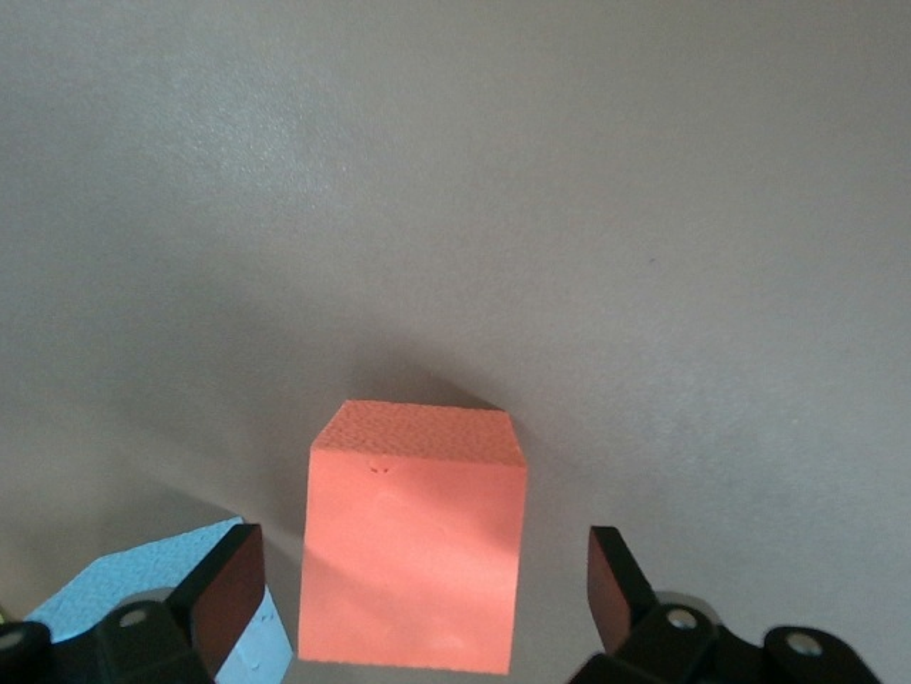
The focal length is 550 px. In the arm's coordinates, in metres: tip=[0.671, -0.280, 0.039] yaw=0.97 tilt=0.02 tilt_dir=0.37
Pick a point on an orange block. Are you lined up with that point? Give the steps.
Orange block: pixel (412, 550)
Spot straight below the gripper: (425, 556)
Gap right in the image ~ -0.003 m
Gap up in the image ~ 0.009 m
Image right, in the arm's axes = (cos(yaw), sin(yaw)) = (cos(0.97), sin(0.97)) = (0.565, 0.825)
Image up, in the arm's axes = (-sin(yaw), cos(yaw)) = (-0.825, 0.565)
Move = gap right * image right + gap up * image up = -0.003 * (0.565, 0.825) + 0.009 * (-0.825, 0.565) = (-0.009, 0.003) m
Target = tip + move = (0.671, -0.280) + (-0.009, 0.003) = (0.662, -0.277) m
Distance to move = sqrt((-0.009)**2 + 0.003**2) = 0.009 m
Lined up (within 0.02 m)? 0.009 < 0.02, so yes
